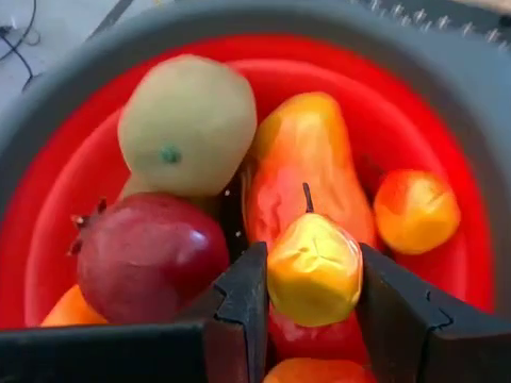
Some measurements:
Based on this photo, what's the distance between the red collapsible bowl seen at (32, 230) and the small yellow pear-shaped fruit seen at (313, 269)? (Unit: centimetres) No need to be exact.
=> Roughly 12 cm.
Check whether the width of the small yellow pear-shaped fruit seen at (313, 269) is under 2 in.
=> Yes
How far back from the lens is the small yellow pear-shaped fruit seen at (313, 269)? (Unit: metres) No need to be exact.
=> Approximately 0.08 m.
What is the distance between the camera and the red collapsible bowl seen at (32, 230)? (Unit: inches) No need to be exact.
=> About 5 in.
